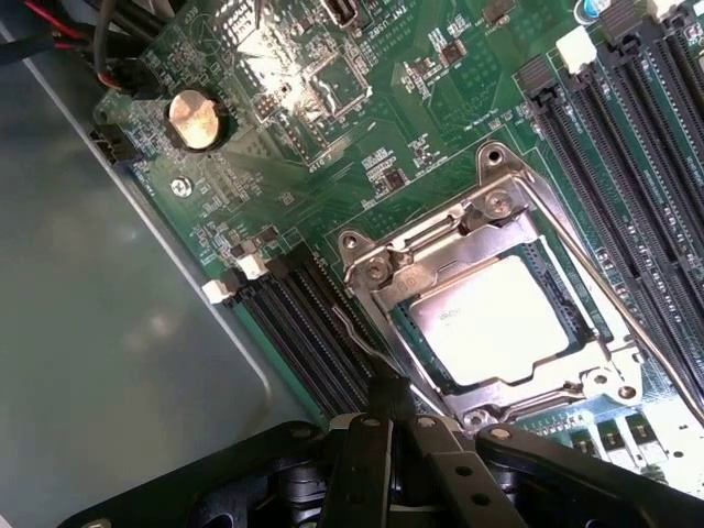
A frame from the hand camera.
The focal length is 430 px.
Q: Was the camera aimed too far right to have the round coin battery at <196, 118> centred?
A. no
B. yes
A: B. yes
Q: Moving the cpu at <501, 319> away from the photo's centre by pushing: which side is the pusher on, left or right?
A. left
B. right
A: A. left
Q: In a largest-first ranking, would it be wrong to place the round coin battery at <196, 118> ahead of the cpu at <501, 319>?
A. no
B. yes
A: B. yes
Q: Suppose a life-size photo of the round coin battery at <196, 118> is scaled to the real-world size of the cpu at <501, 319>. Does it get reduced?
A. no
B. yes
A: A. no
Q: Told to pick the object farther right in the photo, which should the robot choose: the thin locking lever at <362, 343> or the round coin battery at <196, 118>?
A. the round coin battery
B. the thin locking lever
A: B. the thin locking lever
